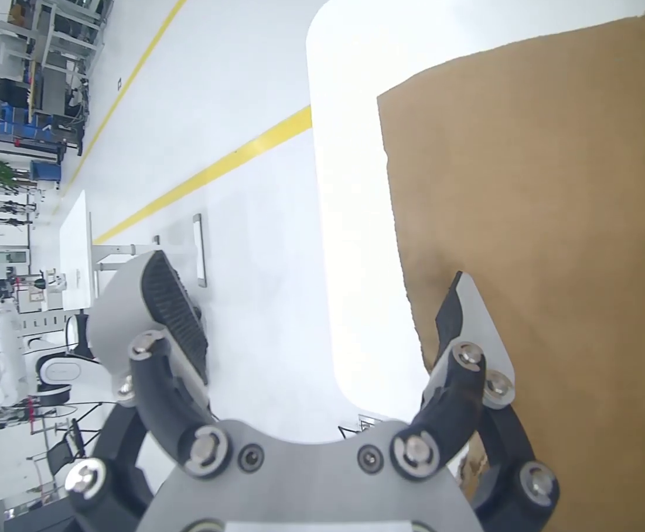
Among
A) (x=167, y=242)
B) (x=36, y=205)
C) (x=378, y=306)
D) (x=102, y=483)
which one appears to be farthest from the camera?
(x=36, y=205)

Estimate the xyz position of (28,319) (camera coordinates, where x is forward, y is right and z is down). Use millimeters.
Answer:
(3273, -3789, 699)

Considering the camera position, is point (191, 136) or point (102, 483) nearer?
point (102, 483)

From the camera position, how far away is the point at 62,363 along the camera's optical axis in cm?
132.0

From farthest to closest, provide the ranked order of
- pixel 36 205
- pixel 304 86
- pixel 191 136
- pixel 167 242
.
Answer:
pixel 36 205
pixel 167 242
pixel 191 136
pixel 304 86

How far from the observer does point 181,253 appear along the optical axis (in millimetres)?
1978

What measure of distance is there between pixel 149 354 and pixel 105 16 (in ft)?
17.042

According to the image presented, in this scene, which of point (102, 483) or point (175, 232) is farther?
point (175, 232)

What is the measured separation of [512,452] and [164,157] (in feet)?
8.462

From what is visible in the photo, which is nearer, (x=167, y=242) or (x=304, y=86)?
(x=304, y=86)

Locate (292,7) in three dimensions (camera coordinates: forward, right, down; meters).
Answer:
(1.251, -0.144, -1.228)

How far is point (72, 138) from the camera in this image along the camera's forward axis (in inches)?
150.33

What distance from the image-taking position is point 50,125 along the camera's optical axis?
3.729 metres

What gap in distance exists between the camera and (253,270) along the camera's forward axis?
1.502m

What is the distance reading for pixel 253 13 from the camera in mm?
1419

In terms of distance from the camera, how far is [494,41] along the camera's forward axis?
0.270m

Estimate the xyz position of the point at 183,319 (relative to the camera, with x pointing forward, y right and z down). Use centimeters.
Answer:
(10.2, -5.1, 2.0)

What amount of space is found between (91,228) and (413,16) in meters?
1.591

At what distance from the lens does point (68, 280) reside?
1555 mm

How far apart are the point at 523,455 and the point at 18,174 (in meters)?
7.004

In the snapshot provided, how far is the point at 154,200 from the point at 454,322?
263.9 cm

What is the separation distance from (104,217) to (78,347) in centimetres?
158.9

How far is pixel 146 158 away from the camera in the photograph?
2.330m
